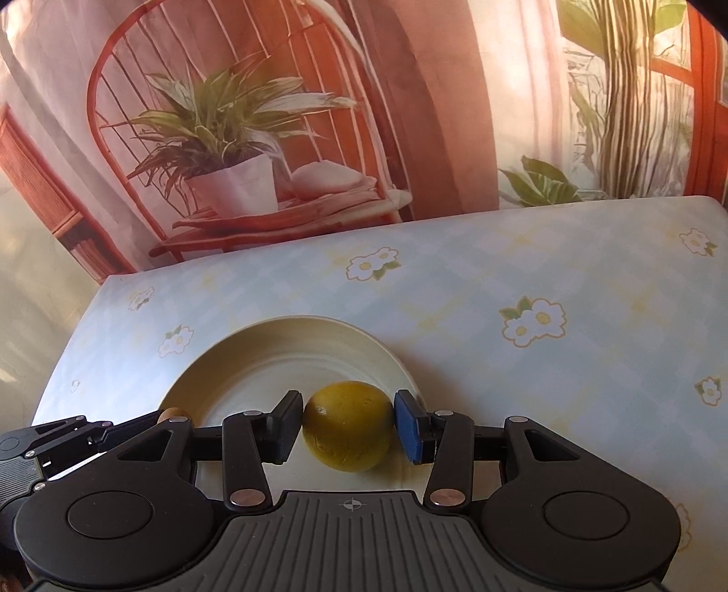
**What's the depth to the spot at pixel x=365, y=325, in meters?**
0.240 m

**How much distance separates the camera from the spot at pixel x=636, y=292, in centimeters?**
17.5 cm

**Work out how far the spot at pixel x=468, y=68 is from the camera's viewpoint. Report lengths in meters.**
0.256 m

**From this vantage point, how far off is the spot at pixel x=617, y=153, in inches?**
10.8 in

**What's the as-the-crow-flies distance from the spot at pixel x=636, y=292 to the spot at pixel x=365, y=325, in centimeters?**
20.3 cm

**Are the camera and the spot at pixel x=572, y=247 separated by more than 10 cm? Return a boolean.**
true

